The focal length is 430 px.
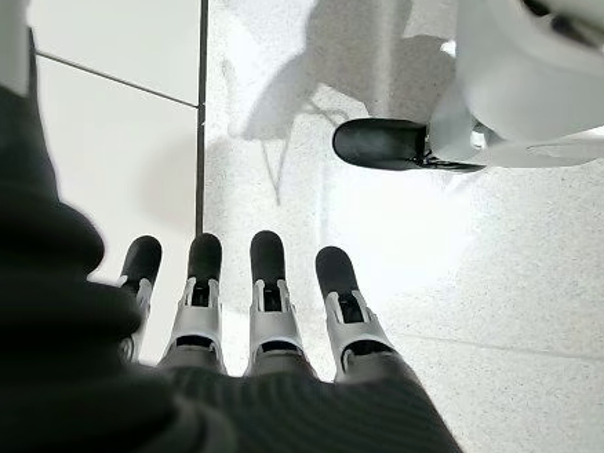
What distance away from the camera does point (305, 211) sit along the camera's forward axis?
0.60 meters

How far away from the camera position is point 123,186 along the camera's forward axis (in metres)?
0.36

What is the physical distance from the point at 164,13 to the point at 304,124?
246 millimetres

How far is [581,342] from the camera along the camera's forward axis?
60.9 cm

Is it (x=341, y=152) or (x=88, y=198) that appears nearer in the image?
(x=88, y=198)

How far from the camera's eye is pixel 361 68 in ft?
1.89

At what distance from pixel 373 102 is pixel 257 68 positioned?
0.16m

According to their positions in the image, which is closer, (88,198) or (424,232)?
(88,198)

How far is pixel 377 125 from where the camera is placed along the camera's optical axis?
21.89 inches

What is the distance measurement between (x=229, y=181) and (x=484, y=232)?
32.4cm

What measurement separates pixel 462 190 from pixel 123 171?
420 millimetres

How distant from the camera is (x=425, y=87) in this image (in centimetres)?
57.8

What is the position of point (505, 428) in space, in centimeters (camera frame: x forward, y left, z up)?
(62.7, -23.2, -23.4)

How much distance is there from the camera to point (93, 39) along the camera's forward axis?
0.30m

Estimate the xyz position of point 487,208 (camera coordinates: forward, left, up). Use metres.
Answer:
(0.592, -0.219, 0.027)

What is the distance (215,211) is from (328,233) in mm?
159

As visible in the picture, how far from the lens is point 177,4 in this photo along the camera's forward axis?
1.424 feet

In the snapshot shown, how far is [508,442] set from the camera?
24.78 inches

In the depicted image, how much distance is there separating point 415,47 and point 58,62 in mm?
454

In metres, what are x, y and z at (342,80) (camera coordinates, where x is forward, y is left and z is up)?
(0.580, -0.055, 0.196)
